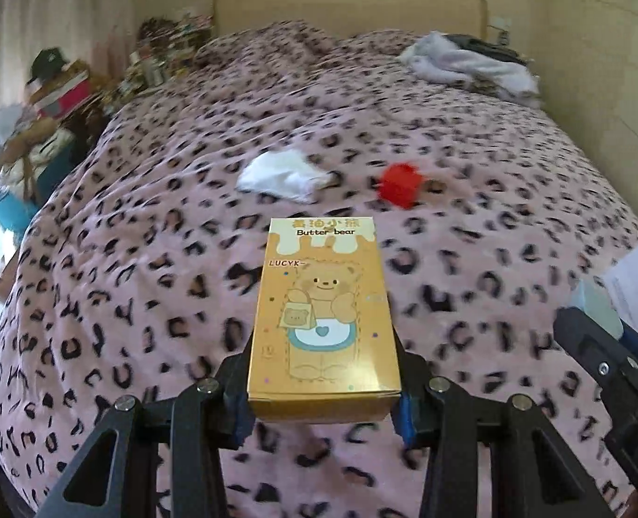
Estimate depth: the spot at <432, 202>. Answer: 38.4 cm.
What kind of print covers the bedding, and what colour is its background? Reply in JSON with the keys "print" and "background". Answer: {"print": "leopard spots", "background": "pink"}
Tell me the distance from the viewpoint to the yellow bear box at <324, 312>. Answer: 9.2 cm.
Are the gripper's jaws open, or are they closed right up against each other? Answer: The gripper is open, with its jaws apart on either side of a box.
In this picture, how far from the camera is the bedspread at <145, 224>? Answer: 37.6 cm.
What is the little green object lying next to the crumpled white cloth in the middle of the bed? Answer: It's red, not green; a small blocky object.
